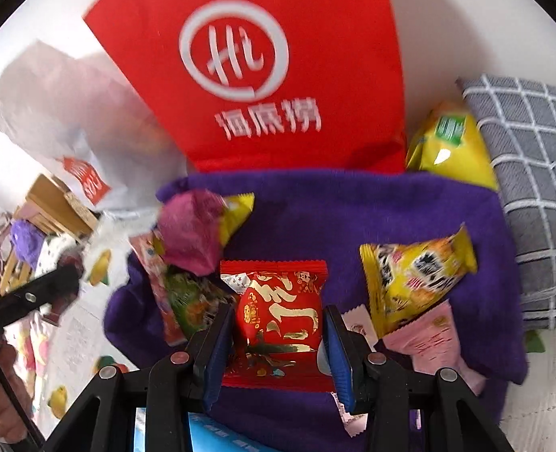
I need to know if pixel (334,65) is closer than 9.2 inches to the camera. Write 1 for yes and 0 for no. 1
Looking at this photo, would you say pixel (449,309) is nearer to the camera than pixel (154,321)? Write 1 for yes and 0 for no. 1
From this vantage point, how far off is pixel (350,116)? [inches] 6.5 inches
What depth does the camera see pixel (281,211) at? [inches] 9.4 inches
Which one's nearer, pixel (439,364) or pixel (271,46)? pixel (439,364)
